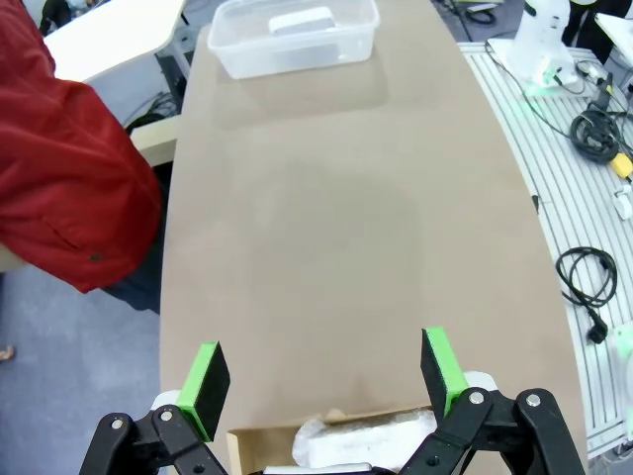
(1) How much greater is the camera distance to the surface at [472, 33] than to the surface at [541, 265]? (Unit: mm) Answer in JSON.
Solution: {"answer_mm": 1574}
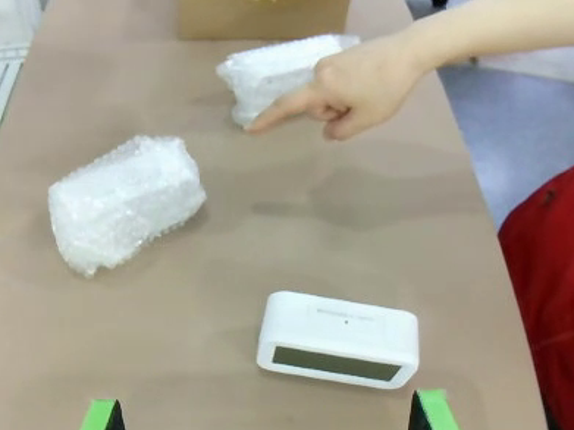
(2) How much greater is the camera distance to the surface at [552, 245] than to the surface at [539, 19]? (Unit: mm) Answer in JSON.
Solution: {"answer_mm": 165}
